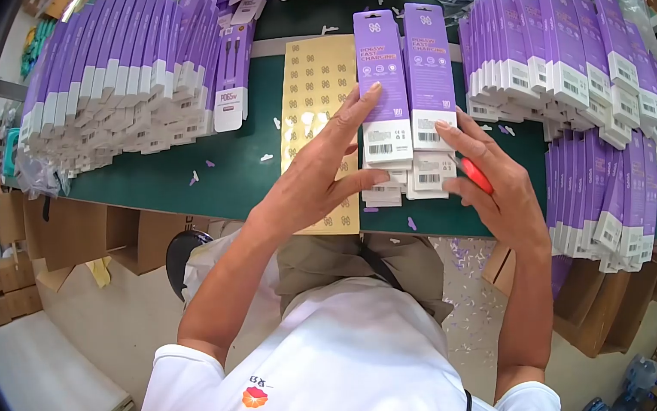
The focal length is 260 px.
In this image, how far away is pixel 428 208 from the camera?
387mm

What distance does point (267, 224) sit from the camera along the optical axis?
28.6cm

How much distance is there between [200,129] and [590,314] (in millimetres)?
1480

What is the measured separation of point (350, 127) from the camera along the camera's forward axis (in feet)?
0.852

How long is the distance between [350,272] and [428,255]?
166 mm

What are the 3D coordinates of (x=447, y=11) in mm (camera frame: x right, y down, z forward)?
(209, -367, 354)

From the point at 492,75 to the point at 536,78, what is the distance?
7.0 cm

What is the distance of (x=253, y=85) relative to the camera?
423mm

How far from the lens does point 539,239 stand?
0.223 metres

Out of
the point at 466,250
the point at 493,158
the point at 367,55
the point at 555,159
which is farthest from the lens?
the point at 466,250

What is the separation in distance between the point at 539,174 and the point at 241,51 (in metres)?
0.560

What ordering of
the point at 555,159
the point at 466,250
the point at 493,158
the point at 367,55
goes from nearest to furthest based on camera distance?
the point at 493,158, the point at 367,55, the point at 555,159, the point at 466,250

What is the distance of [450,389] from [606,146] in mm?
422

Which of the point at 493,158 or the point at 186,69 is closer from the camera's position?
the point at 493,158

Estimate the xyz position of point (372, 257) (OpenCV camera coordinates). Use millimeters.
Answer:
(96, 114, 567)

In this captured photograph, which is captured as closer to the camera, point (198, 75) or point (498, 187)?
point (498, 187)

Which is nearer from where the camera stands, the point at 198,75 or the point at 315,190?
the point at 315,190

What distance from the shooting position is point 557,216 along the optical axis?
0.304 meters

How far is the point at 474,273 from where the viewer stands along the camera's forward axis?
106.2 centimetres

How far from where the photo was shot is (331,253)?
0.545m

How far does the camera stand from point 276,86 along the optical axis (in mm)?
411

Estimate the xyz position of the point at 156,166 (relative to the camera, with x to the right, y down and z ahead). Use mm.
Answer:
(-361, -80, 457)

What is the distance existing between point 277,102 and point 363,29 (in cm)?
19.7
